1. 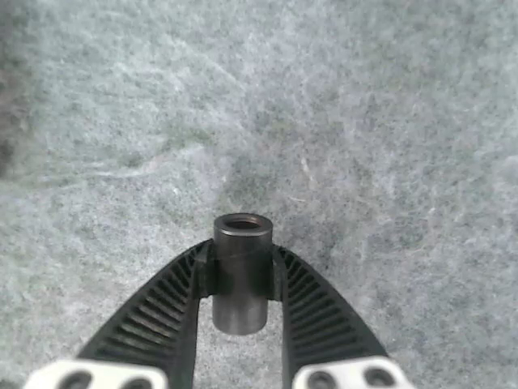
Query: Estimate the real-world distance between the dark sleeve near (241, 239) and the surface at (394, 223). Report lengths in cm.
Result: 5.7 cm.
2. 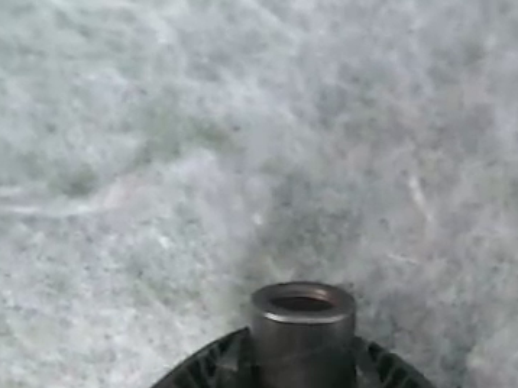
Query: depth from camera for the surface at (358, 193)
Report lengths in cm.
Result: 11.6 cm.
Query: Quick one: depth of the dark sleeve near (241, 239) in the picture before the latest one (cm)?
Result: 10.8 cm.
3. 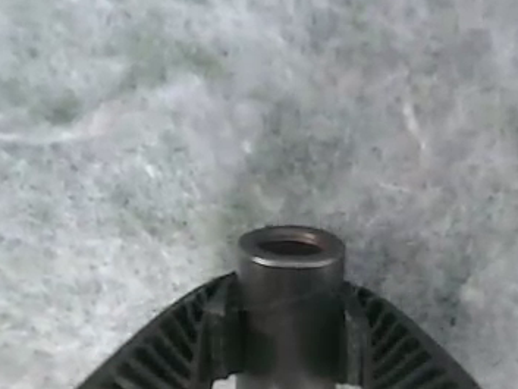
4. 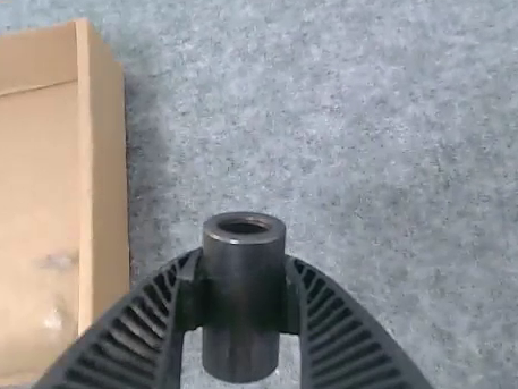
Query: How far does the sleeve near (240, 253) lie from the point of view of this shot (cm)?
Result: 10.7 cm.
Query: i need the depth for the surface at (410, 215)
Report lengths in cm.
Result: 21.3 cm.
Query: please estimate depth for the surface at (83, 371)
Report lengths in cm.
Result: 8.6 cm.
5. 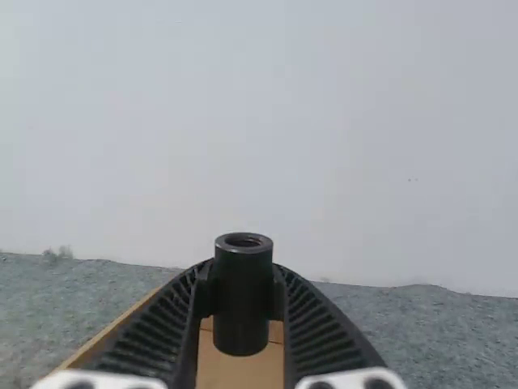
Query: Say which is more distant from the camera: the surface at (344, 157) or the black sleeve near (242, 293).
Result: The surface at (344, 157).
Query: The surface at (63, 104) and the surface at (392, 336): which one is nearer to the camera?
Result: The surface at (392, 336).
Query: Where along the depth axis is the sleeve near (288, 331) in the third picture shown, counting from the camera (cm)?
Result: 10.9 cm.
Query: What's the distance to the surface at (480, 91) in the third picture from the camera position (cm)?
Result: 10.9 cm.
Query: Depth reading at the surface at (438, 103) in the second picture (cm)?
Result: 11.2 cm.
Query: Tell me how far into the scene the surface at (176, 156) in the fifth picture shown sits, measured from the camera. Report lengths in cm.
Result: 48.4 cm.
